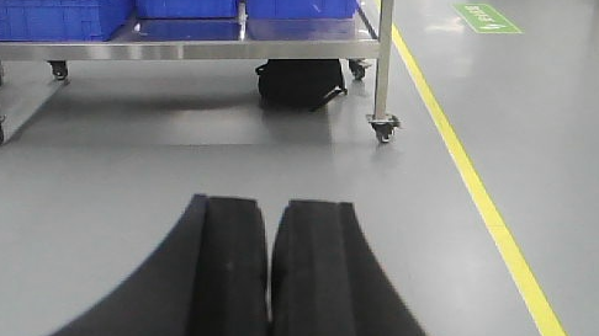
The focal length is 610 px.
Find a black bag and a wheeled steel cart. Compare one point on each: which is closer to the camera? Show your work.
Black bag: at (300, 83), depth ≈ 248.2 cm
Wheeled steel cart: at (171, 52), depth ≈ 210.8 cm
Compare the depths: 210.8 < 248.2
Answer: wheeled steel cart
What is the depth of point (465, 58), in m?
3.149
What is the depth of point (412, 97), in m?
2.644
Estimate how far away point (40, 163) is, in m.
2.115
